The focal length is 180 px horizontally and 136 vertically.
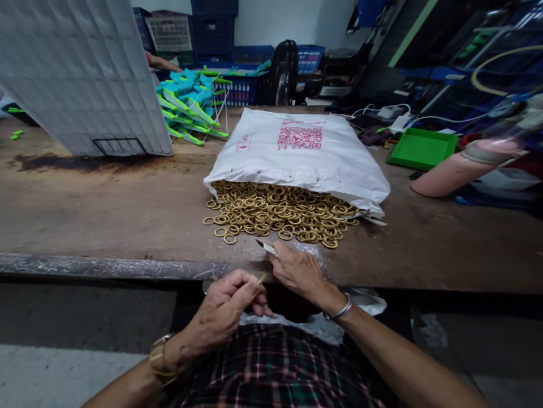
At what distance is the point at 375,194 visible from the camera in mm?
491

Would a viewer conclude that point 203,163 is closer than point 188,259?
No

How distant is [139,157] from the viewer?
1.805 feet

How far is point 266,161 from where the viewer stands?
0.43 m

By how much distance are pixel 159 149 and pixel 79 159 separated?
307mm

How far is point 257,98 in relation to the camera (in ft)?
4.05

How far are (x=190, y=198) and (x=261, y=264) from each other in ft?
0.94

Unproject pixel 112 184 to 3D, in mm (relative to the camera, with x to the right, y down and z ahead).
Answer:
(-483, -81, 439)

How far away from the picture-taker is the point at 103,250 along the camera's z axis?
0.30 m

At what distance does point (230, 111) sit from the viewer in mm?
928

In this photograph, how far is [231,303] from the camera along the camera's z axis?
0.20 metres

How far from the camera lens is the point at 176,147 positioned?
2.066 feet

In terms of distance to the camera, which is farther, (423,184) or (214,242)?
(423,184)

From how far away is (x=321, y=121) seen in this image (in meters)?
0.89

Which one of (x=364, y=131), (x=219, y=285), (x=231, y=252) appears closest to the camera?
(x=219, y=285)

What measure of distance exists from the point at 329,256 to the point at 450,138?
30.82 inches

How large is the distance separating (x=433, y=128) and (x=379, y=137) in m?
0.28

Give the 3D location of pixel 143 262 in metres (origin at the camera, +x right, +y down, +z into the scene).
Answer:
(-0.256, 0.158, 0.305)

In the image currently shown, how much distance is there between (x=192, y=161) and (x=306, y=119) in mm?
641

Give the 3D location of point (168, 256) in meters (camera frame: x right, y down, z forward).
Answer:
(-0.211, 0.144, 0.324)

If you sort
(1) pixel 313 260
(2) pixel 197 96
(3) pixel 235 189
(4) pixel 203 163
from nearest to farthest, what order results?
1. (1) pixel 313 260
2. (3) pixel 235 189
3. (4) pixel 203 163
4. (2) pixel 197 96

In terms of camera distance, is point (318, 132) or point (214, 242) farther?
point (318, 132)

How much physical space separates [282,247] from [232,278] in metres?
0.12
